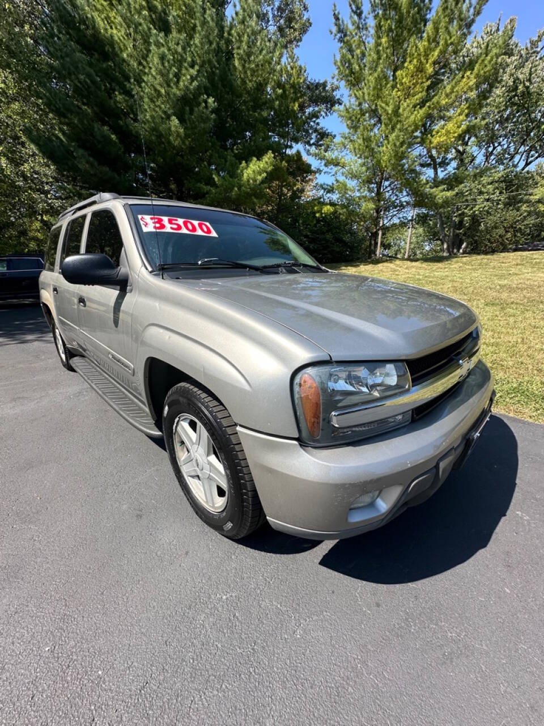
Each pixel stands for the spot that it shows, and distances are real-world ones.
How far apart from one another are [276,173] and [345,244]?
24.6ft

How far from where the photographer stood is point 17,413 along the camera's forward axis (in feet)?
11.3

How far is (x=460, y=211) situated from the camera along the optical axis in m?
28.5

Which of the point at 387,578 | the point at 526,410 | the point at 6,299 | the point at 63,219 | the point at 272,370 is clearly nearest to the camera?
the point at 272,370

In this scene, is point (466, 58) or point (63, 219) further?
point (466, 58)

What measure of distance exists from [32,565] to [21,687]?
601mm

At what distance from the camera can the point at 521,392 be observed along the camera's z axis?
3660mm

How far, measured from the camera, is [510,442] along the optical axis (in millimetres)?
2840

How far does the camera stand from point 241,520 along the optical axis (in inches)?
65.1

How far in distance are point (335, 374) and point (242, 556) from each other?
3.75 ft

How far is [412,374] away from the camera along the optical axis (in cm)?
156

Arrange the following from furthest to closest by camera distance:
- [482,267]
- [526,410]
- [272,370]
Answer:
[482,267] > [526,410] > [272,370]

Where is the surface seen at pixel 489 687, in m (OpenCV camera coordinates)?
(0.79, 1.17, 1.25)

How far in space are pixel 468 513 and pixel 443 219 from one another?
33329mm

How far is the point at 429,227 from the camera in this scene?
109ft

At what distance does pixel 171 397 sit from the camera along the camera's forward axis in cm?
188

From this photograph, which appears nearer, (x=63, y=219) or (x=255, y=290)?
(x=255, y=290)

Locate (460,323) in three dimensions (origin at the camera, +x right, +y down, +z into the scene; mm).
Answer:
(1048, -219, 1924)

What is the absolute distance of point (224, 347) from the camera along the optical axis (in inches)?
59.9

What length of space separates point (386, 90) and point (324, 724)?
20.3 meters

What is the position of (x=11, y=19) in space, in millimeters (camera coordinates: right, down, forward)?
(-9670, -12743, 12852)

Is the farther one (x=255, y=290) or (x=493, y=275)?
(x=493, y=275)

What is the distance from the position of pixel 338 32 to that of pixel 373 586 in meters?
22.9
